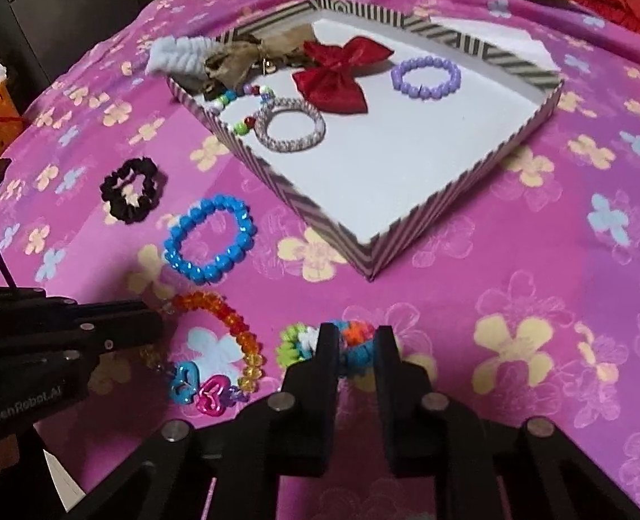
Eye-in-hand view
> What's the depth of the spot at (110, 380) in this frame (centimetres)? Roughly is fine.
18 cm
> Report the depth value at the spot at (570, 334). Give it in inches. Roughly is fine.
6 in
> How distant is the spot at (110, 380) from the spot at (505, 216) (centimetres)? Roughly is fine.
27 cm
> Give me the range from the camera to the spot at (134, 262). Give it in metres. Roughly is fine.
0.22 m
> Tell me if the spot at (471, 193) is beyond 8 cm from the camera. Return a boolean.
True
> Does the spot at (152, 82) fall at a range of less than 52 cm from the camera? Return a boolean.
True
